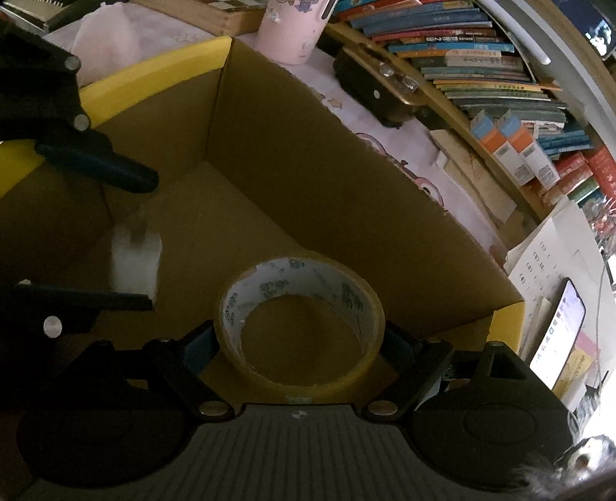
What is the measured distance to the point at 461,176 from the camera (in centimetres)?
36.8

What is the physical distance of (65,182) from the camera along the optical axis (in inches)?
4.38

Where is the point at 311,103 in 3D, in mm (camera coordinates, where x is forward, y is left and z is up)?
(132, -7, 78)

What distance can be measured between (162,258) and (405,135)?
35.2cm

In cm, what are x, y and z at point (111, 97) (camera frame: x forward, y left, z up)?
(9.8, 8.7, 7.4)

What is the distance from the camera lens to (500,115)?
372 millimetres

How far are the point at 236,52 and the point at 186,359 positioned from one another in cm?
16.1

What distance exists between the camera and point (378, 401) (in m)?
0.058

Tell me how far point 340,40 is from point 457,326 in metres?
0.470

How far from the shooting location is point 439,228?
0.136 m

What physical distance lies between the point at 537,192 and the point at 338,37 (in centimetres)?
46.0

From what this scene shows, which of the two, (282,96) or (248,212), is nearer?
(282,96)

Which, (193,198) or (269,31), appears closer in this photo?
(193,198)

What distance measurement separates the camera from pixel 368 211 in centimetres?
15.9

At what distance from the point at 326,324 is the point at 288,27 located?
0.354 metres

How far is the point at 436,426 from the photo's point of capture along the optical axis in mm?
47

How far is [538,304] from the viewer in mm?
269

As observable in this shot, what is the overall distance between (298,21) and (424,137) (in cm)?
24.9

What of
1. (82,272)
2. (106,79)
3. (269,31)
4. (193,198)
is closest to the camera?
(106,79)

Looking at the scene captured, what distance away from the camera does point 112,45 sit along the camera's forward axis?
18.0 centimetres

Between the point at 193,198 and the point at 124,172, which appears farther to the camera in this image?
the point at 193,198

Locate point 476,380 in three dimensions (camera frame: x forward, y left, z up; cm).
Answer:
(6.0, -4.8, -3.3)

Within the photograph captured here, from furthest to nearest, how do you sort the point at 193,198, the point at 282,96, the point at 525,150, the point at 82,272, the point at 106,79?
the point at 525,150 > the point at 193,198 > the point at 82,272 > the point at 282,96 > the point at 106,79
